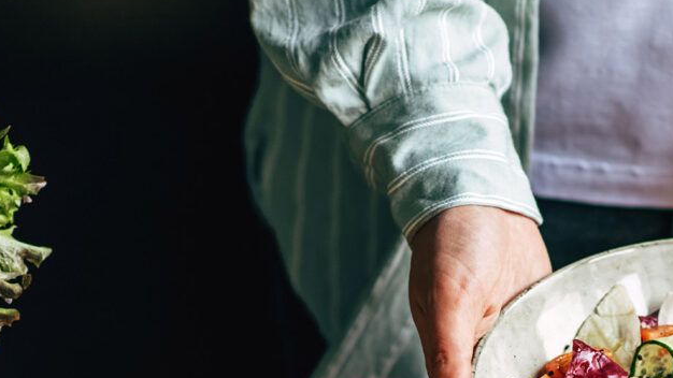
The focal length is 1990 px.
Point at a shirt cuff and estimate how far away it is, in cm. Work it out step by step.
Pixel: (441, 155)
Edges: (347, 136), (525, 173)
Apparent size = sqrt((525 - 347)^2 + (173 - 136)^2) = 182 px
Actual size ≈ 9.1 cm
Distance from the camera = focal length * actual size / apparent size = 1990 * 9.1 / 182 = 99.5 cm
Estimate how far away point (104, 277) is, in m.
1.390
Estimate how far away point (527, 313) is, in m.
0.965
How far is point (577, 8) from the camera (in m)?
1.113
